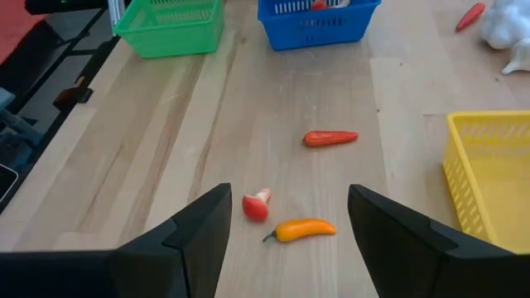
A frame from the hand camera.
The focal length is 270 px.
nearer to end effector the red carrot @ (329, 138) vs the orange pepper @ (302, 229):
The orange pepper
